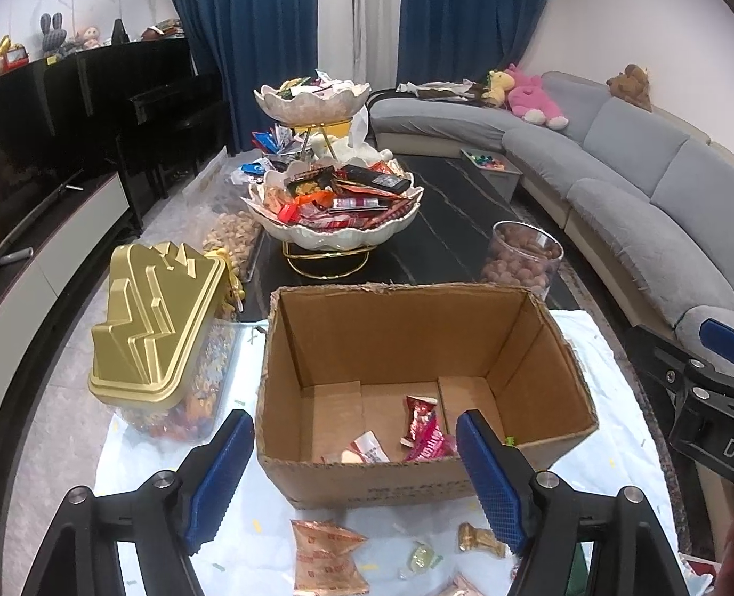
* **distance camera to point (116, 106):** 977 millimeters.
* **camera distance point (500, 273) minus point (257, 529):** 137 millimeters.
* **point (317, 269) to point (531, 382) straight line:** 368 millimeters.
* **farther object (point (317, 269) | point (371, 545)):** Point (317, 269).
* **camera proximity point (531, 382) vs point (115, 176):** Point (531, 382).
* **point (115, 176) to point (116, 106) dist:** 354 millimeters.
* **distance point (500, 273) to point (371, 545):** 334 millimeters.
